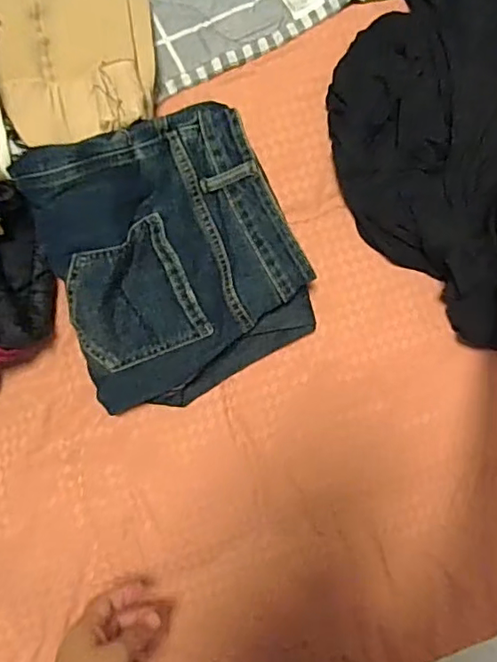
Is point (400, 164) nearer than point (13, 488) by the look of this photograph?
Yes

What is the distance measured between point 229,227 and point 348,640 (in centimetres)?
45.9

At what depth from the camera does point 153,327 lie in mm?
563

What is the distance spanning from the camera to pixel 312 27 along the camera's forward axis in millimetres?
597

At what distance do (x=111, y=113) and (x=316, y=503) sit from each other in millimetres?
456

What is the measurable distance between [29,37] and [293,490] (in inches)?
20.67

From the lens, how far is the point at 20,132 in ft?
1.729

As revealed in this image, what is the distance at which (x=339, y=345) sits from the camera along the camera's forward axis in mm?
605

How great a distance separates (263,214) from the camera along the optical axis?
55.0cm

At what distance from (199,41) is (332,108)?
0.546ft

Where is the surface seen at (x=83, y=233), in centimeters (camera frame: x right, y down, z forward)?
(-15.0, -9.2, 53.2)

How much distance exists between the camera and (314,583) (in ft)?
2.017

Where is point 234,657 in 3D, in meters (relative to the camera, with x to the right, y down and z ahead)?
(-0.010, 0.348, 0.616)

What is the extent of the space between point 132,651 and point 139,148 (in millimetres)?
442

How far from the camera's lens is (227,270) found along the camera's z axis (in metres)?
0.555

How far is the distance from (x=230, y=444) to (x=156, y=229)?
24.4cm

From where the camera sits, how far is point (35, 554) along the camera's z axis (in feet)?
2.037

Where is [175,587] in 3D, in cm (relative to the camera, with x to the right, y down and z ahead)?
(-7.3, 27.3, 61.8)

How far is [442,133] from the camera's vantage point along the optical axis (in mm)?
568
